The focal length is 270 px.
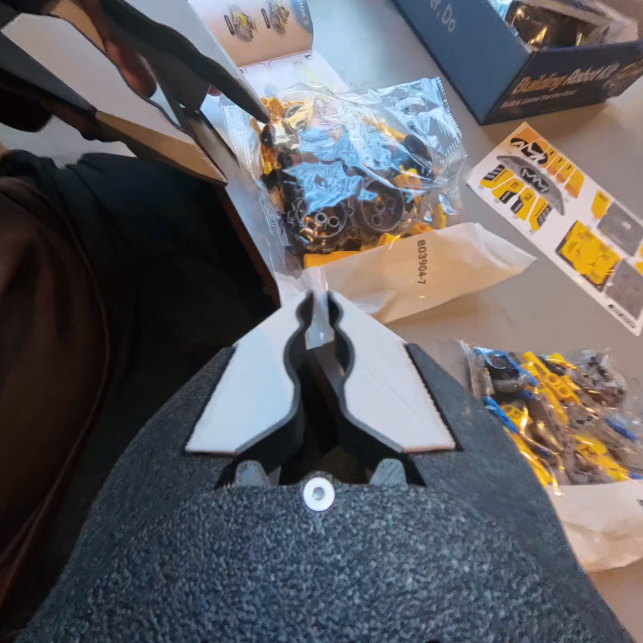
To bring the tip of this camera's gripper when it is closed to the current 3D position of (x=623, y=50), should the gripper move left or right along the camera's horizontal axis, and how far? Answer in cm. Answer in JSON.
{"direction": "right", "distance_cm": 27.3}

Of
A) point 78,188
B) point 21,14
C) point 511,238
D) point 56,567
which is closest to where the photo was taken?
point 21,14

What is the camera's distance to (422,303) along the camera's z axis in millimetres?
174

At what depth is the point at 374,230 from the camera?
158 millimetres

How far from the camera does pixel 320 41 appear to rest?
0.252 meters

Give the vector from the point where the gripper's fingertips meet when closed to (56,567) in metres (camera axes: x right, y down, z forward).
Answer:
(-0.156, 0.159, 0.006)

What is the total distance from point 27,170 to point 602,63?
0.562 metres

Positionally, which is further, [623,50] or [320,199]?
[623,50]

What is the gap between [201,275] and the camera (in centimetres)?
27.0

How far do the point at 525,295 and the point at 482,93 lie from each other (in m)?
0.194

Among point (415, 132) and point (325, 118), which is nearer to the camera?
point (325, 118)

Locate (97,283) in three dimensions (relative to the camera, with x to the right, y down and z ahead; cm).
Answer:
(-19.2, -3.3, 23.2)

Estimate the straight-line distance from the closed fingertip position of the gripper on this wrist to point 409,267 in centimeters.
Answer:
5.4

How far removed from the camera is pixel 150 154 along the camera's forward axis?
151 millimetres

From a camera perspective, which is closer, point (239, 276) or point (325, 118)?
point (325, 118)

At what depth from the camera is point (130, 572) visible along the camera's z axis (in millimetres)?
42

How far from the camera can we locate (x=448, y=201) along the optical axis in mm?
176

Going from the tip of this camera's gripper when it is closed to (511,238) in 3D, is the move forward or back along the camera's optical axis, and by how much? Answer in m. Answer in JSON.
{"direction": "forward", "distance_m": 0.071}

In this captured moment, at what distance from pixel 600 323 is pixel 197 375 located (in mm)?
293

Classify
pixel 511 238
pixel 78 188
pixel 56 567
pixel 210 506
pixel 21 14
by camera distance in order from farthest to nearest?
pixel 78 188
pixel 511 238
pixel 56 567
pixel 21 14
pixel 210 506

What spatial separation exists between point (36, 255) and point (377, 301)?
0.229 m

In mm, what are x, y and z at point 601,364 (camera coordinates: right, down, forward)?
(184, 28, 177)

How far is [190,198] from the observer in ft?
0.971

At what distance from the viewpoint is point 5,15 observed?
11.7cm

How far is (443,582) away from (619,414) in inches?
8.14

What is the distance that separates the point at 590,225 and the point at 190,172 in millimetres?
338

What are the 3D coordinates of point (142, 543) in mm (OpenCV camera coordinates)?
(-30, 37, 45)
